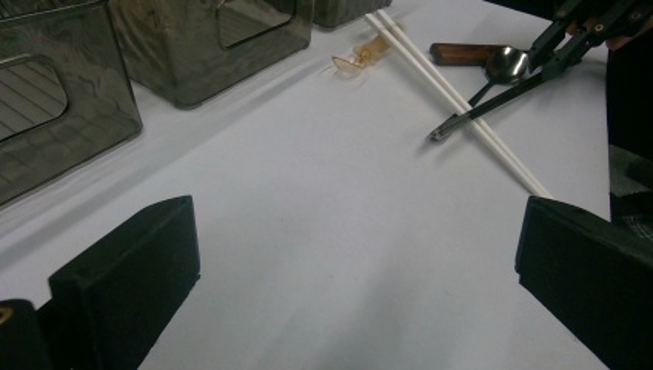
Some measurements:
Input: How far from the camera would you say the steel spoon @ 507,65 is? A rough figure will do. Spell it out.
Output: Thirty-one centimetres
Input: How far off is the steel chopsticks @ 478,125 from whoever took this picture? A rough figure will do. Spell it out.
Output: Twenty-six centimetres
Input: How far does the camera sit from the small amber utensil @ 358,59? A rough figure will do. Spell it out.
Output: Thirty centimetres
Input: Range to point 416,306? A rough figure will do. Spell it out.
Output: Fifteen centimetres
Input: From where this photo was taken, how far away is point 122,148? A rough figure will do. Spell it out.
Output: Nineteen centimetres
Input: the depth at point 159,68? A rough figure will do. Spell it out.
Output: Twenty-one centimetres
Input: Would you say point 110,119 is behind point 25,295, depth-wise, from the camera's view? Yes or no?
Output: Yes
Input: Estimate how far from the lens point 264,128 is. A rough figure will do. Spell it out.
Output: Twenty-two centimetres
